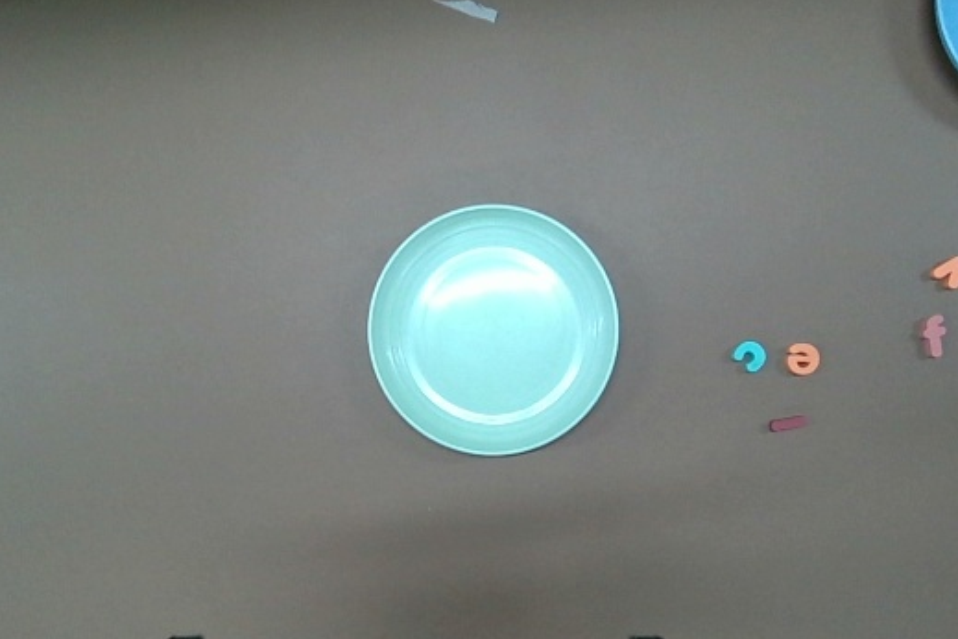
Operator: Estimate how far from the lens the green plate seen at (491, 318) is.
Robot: Approx. 58.0 centimeters.
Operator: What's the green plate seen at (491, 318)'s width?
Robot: Approx. 19.6 centimeters.
